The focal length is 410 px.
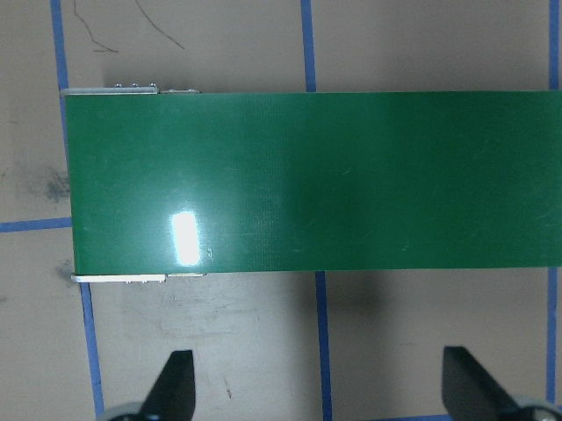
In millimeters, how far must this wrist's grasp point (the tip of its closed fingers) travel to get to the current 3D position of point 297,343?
278

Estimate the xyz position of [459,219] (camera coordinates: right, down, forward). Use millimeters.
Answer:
(152, 9, 354)

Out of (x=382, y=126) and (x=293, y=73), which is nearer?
(x=382, y=126)

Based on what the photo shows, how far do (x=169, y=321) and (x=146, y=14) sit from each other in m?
0.308

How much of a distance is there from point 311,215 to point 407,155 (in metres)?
0.097

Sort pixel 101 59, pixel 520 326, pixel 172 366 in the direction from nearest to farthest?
pixel 172 366
pixel 101 59
pixel 520 326

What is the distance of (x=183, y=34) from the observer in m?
0.396

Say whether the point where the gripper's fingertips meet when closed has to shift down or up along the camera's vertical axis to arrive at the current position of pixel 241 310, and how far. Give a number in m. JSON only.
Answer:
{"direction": "down", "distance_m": 0.046}

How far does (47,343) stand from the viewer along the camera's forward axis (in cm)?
42.2

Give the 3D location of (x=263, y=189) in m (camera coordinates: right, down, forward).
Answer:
(-0.018, -0.018, 0.346)

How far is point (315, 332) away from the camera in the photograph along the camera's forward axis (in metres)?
0.425

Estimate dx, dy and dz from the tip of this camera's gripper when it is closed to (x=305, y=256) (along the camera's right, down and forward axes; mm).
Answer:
(6, -18, 190)

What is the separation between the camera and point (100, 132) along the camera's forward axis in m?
0.337

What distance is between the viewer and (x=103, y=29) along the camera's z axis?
0.395 m

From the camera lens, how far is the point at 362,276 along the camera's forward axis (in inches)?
16.54

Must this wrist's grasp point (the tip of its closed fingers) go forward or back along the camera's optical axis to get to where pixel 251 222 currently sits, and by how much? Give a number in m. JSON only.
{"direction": "forward", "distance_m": 0.187}

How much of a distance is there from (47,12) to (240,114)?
0.753 feet

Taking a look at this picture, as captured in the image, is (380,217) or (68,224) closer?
(380,217)

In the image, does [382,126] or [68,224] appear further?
[68,224]

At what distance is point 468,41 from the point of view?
1.316 feet

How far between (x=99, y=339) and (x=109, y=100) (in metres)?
0.247

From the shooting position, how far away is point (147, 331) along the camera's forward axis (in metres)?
0.422

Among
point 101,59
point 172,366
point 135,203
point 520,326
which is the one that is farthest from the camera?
point 520,326

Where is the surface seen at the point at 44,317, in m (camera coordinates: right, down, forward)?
(-0.249, 0.111, 0.419)

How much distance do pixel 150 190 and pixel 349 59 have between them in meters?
0.229

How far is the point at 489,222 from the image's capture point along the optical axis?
0.355 metres

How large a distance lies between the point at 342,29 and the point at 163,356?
37.9 cm
